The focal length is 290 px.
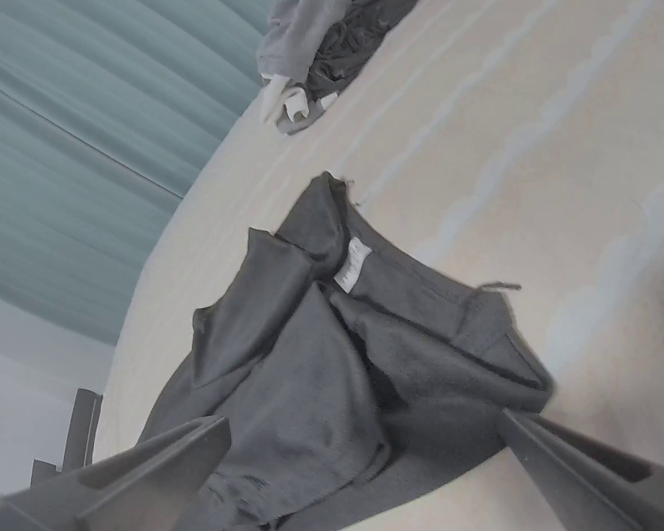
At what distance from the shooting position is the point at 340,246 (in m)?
0.190

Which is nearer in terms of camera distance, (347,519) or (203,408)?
(347,519)

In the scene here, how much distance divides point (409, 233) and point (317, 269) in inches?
2.39

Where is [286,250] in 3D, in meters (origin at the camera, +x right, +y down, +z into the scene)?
(-0.036, -0.012, 0.232)

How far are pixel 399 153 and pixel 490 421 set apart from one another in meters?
0.177

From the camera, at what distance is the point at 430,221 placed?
0.152 meters

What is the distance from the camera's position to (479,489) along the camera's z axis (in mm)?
78

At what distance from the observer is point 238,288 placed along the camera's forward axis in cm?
27.1

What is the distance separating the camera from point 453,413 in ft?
0.317

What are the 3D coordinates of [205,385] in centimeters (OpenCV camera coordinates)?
(-11.3, 10.5, 24.1)

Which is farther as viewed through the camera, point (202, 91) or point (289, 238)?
point (202, 91)

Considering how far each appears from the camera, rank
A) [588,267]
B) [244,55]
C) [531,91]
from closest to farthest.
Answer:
[588,267] → [531,91] → [244,55]

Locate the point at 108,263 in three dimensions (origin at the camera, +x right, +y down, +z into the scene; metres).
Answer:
(-1.541, -0.021, 1.770)

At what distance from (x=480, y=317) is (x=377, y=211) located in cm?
10.7

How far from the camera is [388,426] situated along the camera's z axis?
11.2 centimetres

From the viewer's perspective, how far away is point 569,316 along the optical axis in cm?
8.1

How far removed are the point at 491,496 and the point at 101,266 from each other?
2371mm

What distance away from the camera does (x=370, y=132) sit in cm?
24.7

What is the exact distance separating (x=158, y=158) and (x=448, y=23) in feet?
5.489

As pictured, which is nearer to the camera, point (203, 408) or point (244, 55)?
point (203, 408)

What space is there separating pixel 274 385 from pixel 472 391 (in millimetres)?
118

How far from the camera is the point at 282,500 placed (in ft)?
0.421

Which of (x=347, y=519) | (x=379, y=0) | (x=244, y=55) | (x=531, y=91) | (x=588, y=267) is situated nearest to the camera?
(x=588, y=267)
